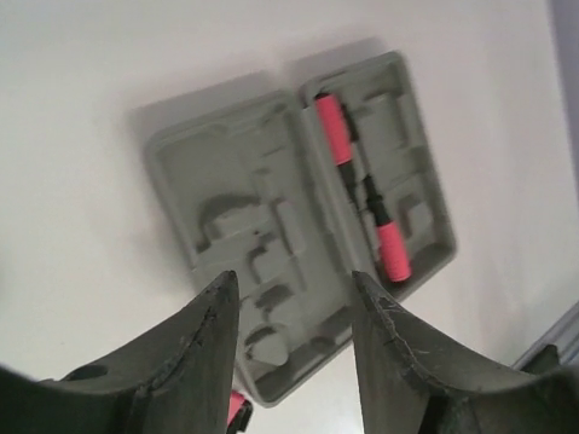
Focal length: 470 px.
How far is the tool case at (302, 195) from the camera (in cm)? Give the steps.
Real span ≈ 19.6 cm
Edges: (268, 94), (350, 333)
Span in the image = √((350 - 268)² + (333 - 94)²) = 253 px
Depth = focal length × real span / span in the image = 470 × 19.6 / 253 = 36.4 cm
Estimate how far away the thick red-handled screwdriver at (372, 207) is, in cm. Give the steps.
Real span ≈ 17.1 cm
Edges: (324, 94), (403, 280)
Span in the image = √((403 - 324)² + (280 - 94)²) = 202 px
Depth = focal length × real span / span in the image = 470 × 17.1 / 202 = 39.8 cm
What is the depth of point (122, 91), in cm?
29.1
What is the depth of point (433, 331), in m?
0.10
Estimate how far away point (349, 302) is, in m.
0.39
